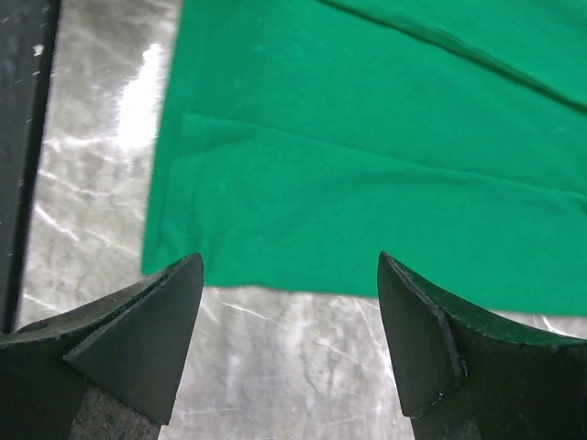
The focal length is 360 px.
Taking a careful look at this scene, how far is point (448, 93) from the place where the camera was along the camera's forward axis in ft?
0.910

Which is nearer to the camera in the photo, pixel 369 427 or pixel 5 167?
pixel 5 167

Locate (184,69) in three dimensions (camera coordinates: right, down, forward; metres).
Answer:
(-0.075, -0.096, 0.232)

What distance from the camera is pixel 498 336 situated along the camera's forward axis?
6.4 centimetres

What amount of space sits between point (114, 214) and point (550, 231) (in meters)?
0.337

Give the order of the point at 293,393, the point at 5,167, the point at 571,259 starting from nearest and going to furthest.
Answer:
the point at 5,167 → the point at 293,393 → the point at 571,259

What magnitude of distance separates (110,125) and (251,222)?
0.107m

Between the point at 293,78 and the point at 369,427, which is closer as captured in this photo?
the point at 293,78

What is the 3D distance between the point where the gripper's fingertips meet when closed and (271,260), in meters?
0.100

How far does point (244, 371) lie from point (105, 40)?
23.2cm

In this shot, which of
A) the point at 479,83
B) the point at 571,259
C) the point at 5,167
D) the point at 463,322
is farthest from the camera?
the point at 571,259

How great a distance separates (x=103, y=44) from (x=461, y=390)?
0.258 meters

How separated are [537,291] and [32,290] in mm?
371

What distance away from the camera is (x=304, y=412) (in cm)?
25.6

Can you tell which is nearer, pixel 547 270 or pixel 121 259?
pixel 121 259

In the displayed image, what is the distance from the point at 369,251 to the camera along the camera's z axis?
265 mm

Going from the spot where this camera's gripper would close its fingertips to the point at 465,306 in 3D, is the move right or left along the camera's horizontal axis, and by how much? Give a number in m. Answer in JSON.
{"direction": "right", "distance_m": 0.047}

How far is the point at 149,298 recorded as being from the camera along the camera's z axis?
0.323 feet

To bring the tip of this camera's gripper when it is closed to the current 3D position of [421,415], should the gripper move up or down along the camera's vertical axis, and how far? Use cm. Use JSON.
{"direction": "down", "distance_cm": 3.3}

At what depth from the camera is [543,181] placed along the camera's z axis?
29.9 centimetres

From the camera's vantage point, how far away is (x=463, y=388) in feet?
0.227

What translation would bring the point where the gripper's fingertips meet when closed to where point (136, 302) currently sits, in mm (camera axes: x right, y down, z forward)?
(-37, 3, -56)

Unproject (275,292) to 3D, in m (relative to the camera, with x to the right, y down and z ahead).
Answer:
(-0.017, 0.052, 0.250)

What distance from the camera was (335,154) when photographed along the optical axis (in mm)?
256

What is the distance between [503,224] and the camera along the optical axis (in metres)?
0.291

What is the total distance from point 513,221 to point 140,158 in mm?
286

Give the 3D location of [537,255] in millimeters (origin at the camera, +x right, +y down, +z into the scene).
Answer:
(199, 31, 299)
